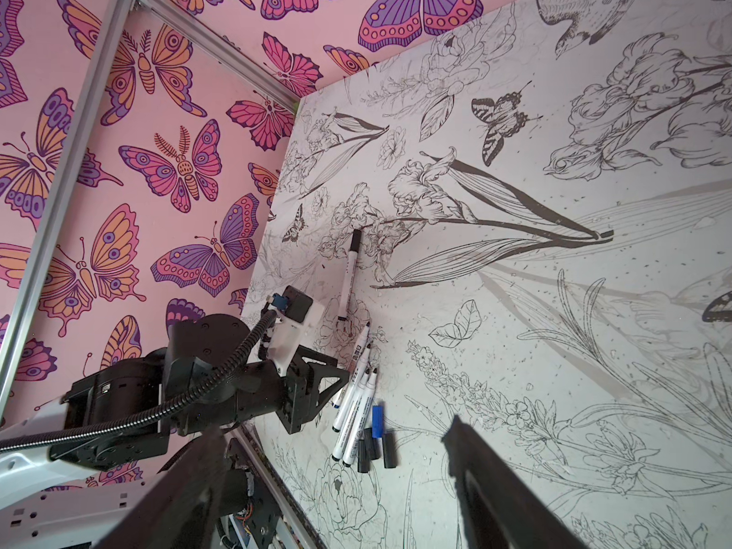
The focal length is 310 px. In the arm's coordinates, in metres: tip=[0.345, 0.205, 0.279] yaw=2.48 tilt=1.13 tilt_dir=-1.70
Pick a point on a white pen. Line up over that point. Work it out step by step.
White pen: at (348, 403)
Going straight down, the gripper lands at: (565, 424)
Offset right in the image ~ -0.246 m
Offset up in the image ~ 0.023 m
Image right, in the arm's axes = (cos(yaw), sin(yaw)) = (cos(2.48), sin(2.48)) = (-0.789, 0.614)
Image up, in the arm's axes = (-sin(yaw), cos(yaw)) = (-0.614, -0.789)
Move = offset right * image right + offset up * image up = -0.246 * (-0.789, 0.614) + 0.023 * (-0.614, -0.789) = (0.180, -0.169) m
New position = tip + move = (0.345, 0.205) + (0.180, -0.169) = (0.525, 0.036) m
Distance to move = sqrt(0.180**2 + (-0.169)**2) = 0.247 m
Already lined up (within 0.02 m)? 0.247 >= 0.02, so no
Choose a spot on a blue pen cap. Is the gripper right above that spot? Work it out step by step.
Blue pen cap: at (378, 408)
Going straight down, the gripper lands at: (565, 424)
Offset right in the image ~ -0.197 m
Offset up in the image ~ 0.015 m
Image right, in the arm's axes = (cos(yaw), sin(yaw)) = (cos(2.48), sin(2.48)) = (-0.789, 0.614)
Image up, in the arm's axes = (-sin(yaw), cos(yaw)) = (-0.614, -0.789)
Move = offset right * image right + offset up * image up = -0.197 * (-0.789, 0.614) + 0.015 * (-0.614, -0.789) = (0.146, -0.133) m
New position = tip + move = (0.345, 0.205) + (0.146, -0.133) = (0.491, 0.072) m
Distance to move = sqrt(0.146**2 + (-0.133)**2) = 0.197 m
Lined up (within 0.02 m)? 0.197 >= 0.02, so no
